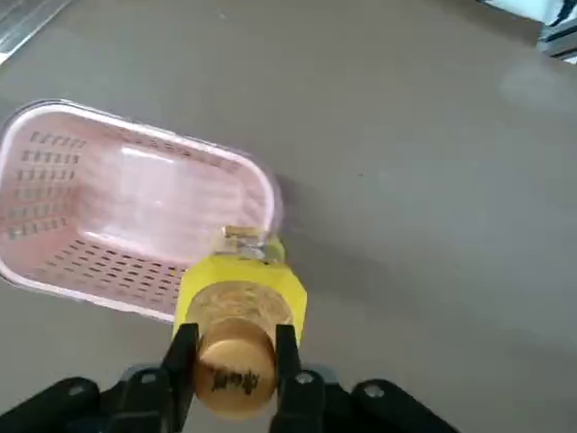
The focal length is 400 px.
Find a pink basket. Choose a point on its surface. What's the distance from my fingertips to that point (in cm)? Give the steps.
Where the fingertips would meet: at (238, 344), depth ≈ 15.6 cm
Pink basket: at (103, 204), depth ≈ 57.5 cm
Forward = object depth − fingertip depth = 57.5 − 15.6 = 41.9 cm
Right of the fingertips ≈ -21.6 cm
Down from the fingertips ≈ -6.6 cm
Total distance = √(forward² + right² + down²) = √(41.9² + (-21.6)² + (-6.6)²) = 47.6 cm
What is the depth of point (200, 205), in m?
0.58
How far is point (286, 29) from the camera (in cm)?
57.0
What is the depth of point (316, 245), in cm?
61.5
